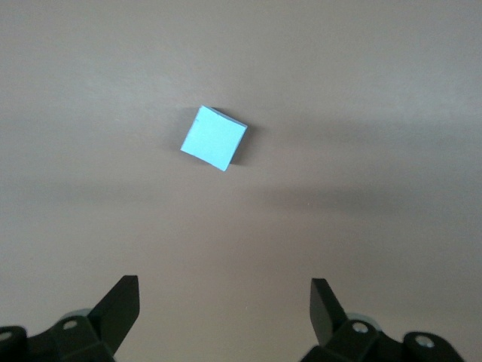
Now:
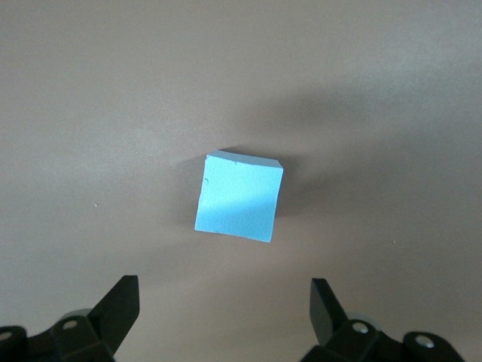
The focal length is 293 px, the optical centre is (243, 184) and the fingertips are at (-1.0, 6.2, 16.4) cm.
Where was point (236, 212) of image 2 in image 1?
[209, 145]
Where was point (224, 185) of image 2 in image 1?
[207, 127]
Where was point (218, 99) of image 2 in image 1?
[220, 73]
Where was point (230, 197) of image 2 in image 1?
[208, 135]
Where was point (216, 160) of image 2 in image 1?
[206, 110]
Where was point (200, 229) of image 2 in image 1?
[184, 150]
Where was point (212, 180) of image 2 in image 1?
[200, 121]
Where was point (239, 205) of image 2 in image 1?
[212, 142]
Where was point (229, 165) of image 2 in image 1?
[213, 115]
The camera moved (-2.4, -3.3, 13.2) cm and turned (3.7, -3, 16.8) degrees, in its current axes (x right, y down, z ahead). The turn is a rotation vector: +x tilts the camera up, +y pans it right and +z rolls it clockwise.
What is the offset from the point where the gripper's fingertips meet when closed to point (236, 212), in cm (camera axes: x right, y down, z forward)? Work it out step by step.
In image 1: (209, 145)
Lens distortion: small
With the camera's turn undone = (209, 145) rotated by (-3.7, 3, -16.8) degrees = (217, 173)
Disparity in y = 173 − 212 = -39 px
Pixels from centre = 173 − 184 = -11 px
Depth = (focal length × move down − pixels from centre × move ahead) ÷ disparity = (293 × (-3.3) − (-11) × 13.2) ÷ (-39) = (-966.9 − (-145.2)) ÷ (-39) = -821.7 ÷ (-39) = 21.1 cm
Right of the camera = (x − centre x) × depth ÷ focal length = (236 − 243) × 21.1 ÷ 293 = -0.5 cm
Down from the camera = (y − centre y) × depth ÷ focal length = (212 − 184) × 21.1 ÷ 293 = 2.0 cm
Offset = (right, down, depth) − fingertips = (-0.5, 2.0, 21.1) − (-1.0, 6.2, 16.4) = (0.5, -4.2, 4.7) cm
Would the fingertips close on that exact spot? no
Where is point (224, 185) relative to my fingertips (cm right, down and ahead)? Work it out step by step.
In image 1: (207, 127)
Lens distortion: small
With the camera's turn undone = (207, 127) rotated by (-3.7, 3, -16.8) degrees = (211, 157)
Disparity in y = 157 − 185 = -28 px
Pixels from centre = 157 − 184 = -27 px
Depth = (focal length × move down − pixels from centre × move ahead) ÷ disparity = (293 × (-3.3) − (-27) × 13.2) ÷ (-28) = (-966.9 − (-356.4)) ÷ (-28) = -610.5 ÷ (-28) = 21.8 cm
Right of the camera = (x − centre x) × depth ÷ focal length = (224 − 243) × 21.8 ÷ 293 = -1.4 cm
Down from the camera = (y − centre y) × depth ÷ focal length = (185 − 184) × 21.8 ÷ 293 = 0.1 cm
Offset = (right, down, depth) − fingertips = (-1.4, 0.1, 21.8) − (-1.0, 6.2, 16.4) = (-0.4, -6.1, 5.4) cm
Would the fingertips close on that exact spot? no
